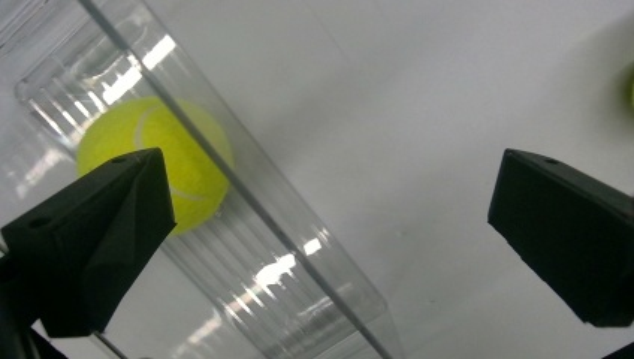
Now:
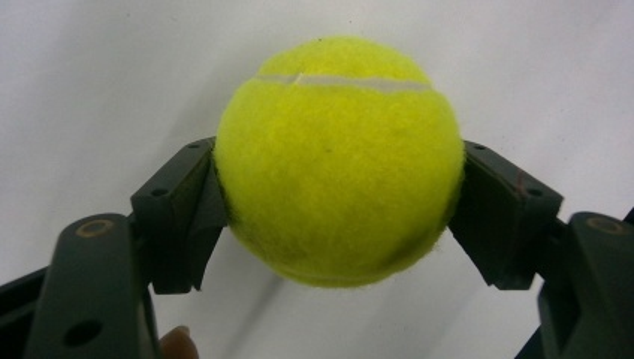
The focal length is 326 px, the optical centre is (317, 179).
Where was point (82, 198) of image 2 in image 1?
[510, 53]
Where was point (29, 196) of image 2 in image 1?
[485, 38]
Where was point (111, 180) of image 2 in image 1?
[533, 50]
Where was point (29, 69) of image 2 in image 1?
out of view
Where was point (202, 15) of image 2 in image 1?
out of view
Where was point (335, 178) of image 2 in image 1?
out of view
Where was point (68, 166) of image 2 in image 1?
[518, 30]
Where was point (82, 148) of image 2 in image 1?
[533, 23]
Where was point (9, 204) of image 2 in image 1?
[473, 38]
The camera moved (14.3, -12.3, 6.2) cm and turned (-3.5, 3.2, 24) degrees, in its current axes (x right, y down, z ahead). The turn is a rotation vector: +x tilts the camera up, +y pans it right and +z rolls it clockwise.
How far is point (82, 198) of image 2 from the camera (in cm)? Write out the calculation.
Same point in image 1: (510, 53)
Lens distortion: small
Without the rotation = (510, 53) rotated by (3.5, -3.2, -24) degrees = (421, -31)
Parallax in x = 421 − 82 = 339 px
Pixels from centre = 421 − 317 = 104 px
Depth = (focal length × move right − pixels from centre × move ahead) ÷ parallax = (326 × 14.3 − 104 × 6.2) ÷ 339 = (4661.8 − 644.8) ÷ 339 = 4017 ÷ 339 = 11.8 cm
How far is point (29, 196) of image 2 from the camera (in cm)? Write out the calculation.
Same point in image 1: (485, 38)
Lens distortion: small
Without the rotation = (485, 38) rotated by (3.5, -3.2, -24) degrees = (392, -36)
Parallax in x = 392 − 29 = 363 px
Pixels from centre = 392 − 317 = 75 px
Depth = (focal length × move right − pixels from centre × move ahead) ÷ parallax = (326 × 14.3 − 75 × 6.2) ÷ 363 = (4661.8 − 465) ÷ 363 = 4196.8 ÷ 363 = 11.6 cm
